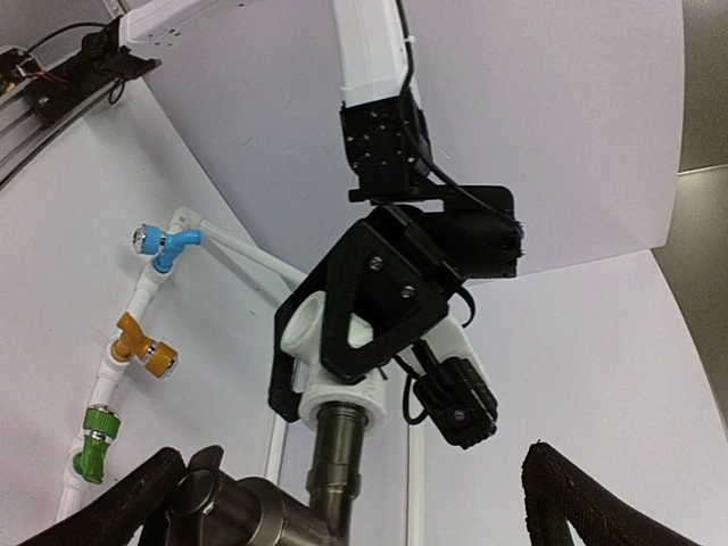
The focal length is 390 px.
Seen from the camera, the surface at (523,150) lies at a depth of 68 cm.
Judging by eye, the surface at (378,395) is 16 cm from the camera.
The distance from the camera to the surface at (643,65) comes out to 50 cm.
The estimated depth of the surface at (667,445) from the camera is 52 cm.
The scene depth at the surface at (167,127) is 64 cm.
